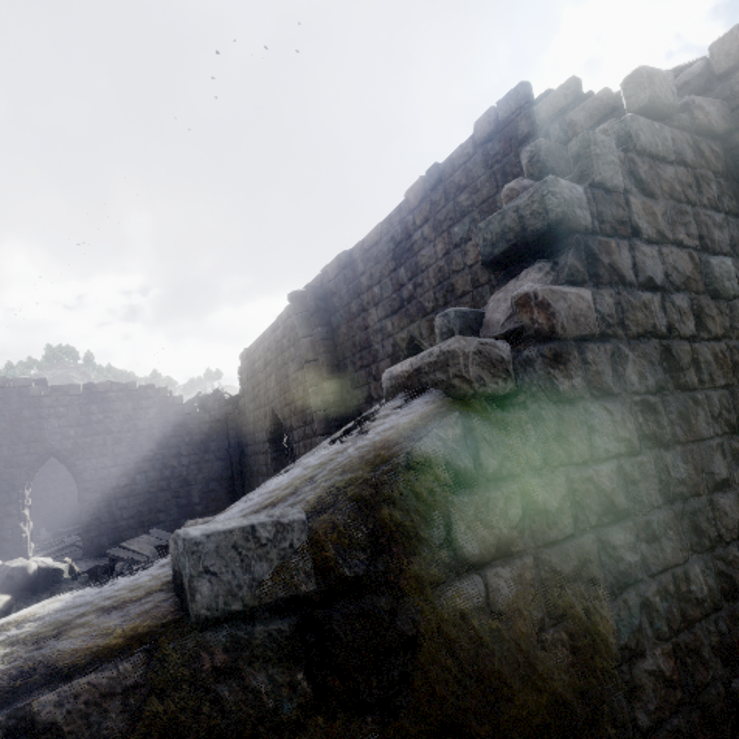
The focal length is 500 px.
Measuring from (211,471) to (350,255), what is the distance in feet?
41.9

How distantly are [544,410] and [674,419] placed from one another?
4.74 feet

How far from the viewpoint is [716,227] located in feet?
15.6

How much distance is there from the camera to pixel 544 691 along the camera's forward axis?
2.51m

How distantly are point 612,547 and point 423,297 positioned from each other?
7260mm

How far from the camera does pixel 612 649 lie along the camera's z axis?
9.27ft

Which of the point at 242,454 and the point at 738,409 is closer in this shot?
the point at 738,409

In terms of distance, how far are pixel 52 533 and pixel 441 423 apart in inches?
1082

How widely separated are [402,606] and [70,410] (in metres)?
20.2

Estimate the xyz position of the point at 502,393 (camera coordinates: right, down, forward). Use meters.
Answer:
(0.78, 0.15, 2.89)

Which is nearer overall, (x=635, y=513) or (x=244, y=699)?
(x=244, y=699)

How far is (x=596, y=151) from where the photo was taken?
397cm

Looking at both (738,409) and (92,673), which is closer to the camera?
(92,673)

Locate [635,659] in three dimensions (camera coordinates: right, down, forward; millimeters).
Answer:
(1673, 1827, 2966)

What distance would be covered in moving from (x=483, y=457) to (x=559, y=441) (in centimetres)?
66

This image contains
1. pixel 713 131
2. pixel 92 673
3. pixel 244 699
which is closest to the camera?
pixel 92 673

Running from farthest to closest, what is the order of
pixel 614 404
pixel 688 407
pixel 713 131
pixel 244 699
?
1. pixel 713 131
2. pixel 688 407
3. pixel 614 404
4. pixel 244 699

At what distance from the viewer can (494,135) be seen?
818 centimetres

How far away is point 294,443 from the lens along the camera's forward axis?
15.9m

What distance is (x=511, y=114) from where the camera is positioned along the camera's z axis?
7.86m

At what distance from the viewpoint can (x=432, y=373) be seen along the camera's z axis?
2.97 meters

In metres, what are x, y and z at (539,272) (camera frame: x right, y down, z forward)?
(1.20, -0.67, 3.56)

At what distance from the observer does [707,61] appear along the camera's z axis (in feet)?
17.8
